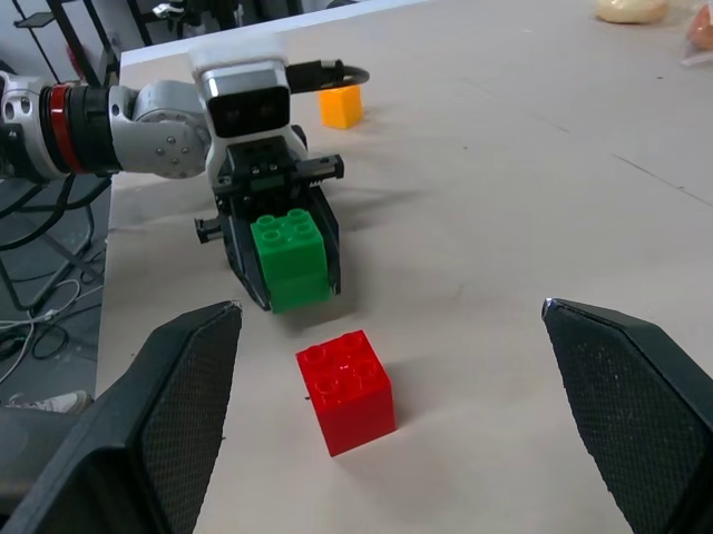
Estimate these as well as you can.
Which object has the greater depth, the point at (325, 303) or the point at (403, 208)? Answer in a sentence.
The point at (403, 208) is further.
Which object has the greater depth, the point at (283, 350) or the point at (679, 201)? Answer in a sentence.
The point at (679, 201) is further.
Which object has the greater depth, the point at (579, 141) or the point at (291, 313)? Answer in a sentence.
The point at (579, 141) is further.
How far away from the viewer does the point at (389, 190) sit in m? Tell me briefly.
Close to 0.331 meters.
How far would I have to move to get from the point at (579, 141) to the point at (291, 313) in a straight line in m? Tell me briefly.
Close to 0.275 meters.
distance the point at (403, 208) and the point at (389, 190)
[m] Answer in a sentence.
My estimate is 0.026 meters.
